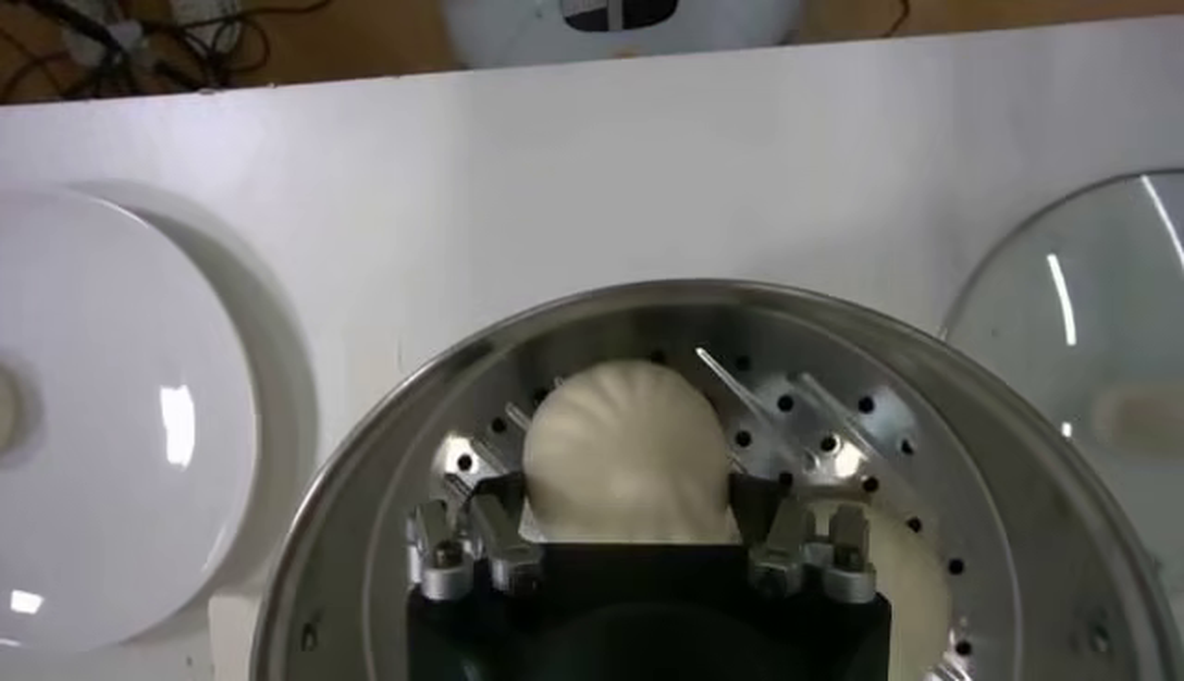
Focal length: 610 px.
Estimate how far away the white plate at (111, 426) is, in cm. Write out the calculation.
Actual size ≈ 29.7 cm
Opposite edges: (131, 211), (131, 637)
Size in pixels = 637 − 211 = 426 px
Distance from the camera = focal length × actual size ÷ size in pixels = 610 × 29.7 ÷ 426 = 42.5 cm
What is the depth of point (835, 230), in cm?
38.9
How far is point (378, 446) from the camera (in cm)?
21.4
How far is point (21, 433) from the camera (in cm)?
43.6
